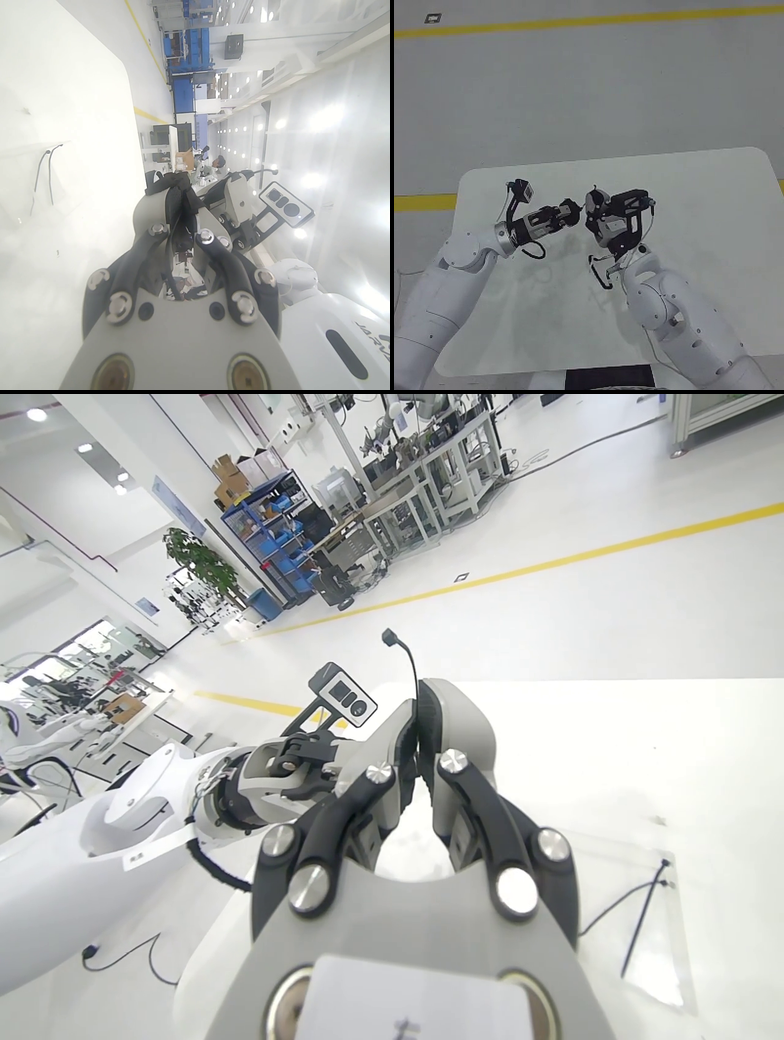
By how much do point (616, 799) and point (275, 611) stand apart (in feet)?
19.381

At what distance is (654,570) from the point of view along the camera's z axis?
146.5 centimetres

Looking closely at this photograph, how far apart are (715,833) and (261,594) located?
19.535 feet

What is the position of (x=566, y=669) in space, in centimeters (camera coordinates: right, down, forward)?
(74.3, -13.4, 133.5)

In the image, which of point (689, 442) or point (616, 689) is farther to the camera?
point (689, 442)

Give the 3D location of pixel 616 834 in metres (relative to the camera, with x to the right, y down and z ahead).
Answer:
(0.196, 0.135, 0.265)

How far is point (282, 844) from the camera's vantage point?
67 millimetres

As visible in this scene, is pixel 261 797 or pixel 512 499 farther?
pixel 512 499

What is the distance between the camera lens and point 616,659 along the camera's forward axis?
48.82 inches

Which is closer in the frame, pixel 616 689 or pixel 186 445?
pixel 616 689

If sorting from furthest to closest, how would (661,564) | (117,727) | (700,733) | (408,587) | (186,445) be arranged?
(186,445) → (408,587) → (117,727) → (661,564) → (700,733)

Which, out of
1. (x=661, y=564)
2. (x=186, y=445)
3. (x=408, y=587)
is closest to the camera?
(x=661, y=564)

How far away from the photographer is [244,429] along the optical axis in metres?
4.725

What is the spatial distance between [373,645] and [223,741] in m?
1.705

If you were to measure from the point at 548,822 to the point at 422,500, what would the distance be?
400.4 centimetres

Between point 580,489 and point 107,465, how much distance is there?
6996 mm

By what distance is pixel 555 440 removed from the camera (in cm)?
367.5

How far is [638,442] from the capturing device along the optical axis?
8.308ft

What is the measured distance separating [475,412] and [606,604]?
11.087 feet

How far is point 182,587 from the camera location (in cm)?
546.2

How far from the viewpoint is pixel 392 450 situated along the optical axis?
3.542m

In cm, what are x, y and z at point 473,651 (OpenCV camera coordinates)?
(37.0, -28.2, 174.1)

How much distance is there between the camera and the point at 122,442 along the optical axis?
3.588 meters
